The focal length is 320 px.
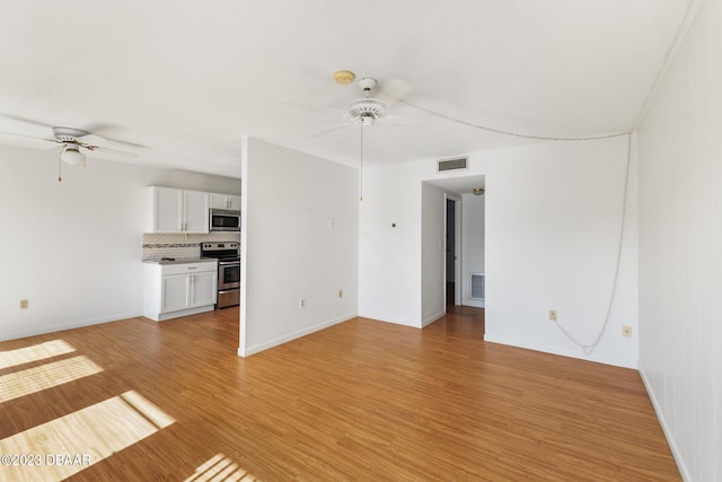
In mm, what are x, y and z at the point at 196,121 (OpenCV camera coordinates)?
(-1607, -1171, 3156)

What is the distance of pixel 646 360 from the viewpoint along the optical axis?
9.50 ft

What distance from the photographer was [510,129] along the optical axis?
10.8 ft

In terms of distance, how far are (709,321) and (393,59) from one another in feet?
6.92

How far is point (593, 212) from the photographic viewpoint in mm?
3537

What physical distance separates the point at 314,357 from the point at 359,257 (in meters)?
2.13

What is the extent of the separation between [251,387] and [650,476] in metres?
2.86

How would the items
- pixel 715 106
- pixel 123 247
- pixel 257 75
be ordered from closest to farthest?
pixel 715 106
pixel 257 75
pixel 123 247

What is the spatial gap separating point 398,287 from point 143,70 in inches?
156

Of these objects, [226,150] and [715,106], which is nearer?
[715,106]

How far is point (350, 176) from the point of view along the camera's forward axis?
523cm

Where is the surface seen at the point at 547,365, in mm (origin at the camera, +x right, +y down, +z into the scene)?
(1987, 1321, 3432)

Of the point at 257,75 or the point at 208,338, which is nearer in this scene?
the point at 257,75

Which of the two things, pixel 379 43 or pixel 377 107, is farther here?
pixel 377 107

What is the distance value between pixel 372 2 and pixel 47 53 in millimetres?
2022

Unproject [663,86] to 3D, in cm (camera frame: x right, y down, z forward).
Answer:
(211, -108, 225)

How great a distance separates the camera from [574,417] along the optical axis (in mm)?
2461

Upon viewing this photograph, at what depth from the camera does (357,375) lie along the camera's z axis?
3.19 m

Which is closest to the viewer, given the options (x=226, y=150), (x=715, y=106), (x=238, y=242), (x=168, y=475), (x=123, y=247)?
(x=715, y=106)

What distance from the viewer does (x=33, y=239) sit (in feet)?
14.2

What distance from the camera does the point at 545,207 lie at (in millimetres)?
3807

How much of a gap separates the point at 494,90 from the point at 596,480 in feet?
8.43

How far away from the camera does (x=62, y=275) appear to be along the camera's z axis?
457cm
